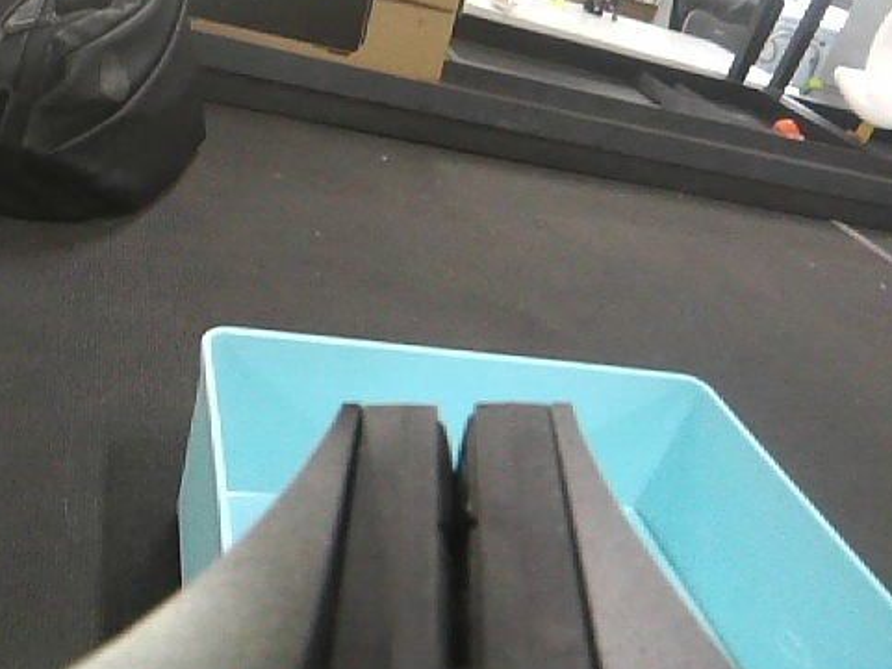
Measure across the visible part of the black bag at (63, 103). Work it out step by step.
Actual size ≈ 18.0 cm
Edge pixels: (0, 22), (142, 205)
Size in pixels = √((142 − 0)² + (205 − 22)²) = 232 px
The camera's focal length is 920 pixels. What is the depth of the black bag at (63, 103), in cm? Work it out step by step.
Depth = focal length × actual size ÷ size in pixels = 920 × 18.0 ÷ 232 = 71.4 cm
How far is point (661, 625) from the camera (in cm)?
7.8
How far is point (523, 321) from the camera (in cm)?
81.7
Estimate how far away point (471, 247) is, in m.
0.929
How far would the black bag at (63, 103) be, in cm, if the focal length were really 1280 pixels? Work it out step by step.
Depth = focal length × actual size ÷ size in pixels = 1280 × 18.0 ÷ 232 = 99.3 cm
